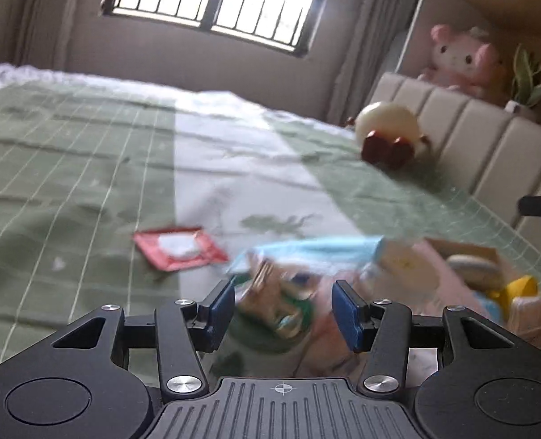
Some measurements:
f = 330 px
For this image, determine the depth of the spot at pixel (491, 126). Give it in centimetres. approx. 80.6 centimetres
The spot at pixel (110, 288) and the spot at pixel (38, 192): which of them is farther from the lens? the spot at pixel (38, 192)
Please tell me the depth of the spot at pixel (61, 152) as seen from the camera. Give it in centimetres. approx. 47.4 centimetres
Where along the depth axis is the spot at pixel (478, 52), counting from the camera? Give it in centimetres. approx. 108.3 centimetres
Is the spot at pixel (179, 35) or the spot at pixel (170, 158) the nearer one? the spot at pixel (170, 158)
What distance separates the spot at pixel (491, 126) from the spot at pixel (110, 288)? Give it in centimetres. approx. 101.2 centimetres
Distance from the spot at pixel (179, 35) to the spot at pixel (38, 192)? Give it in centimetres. approx. 182.3 centimetres
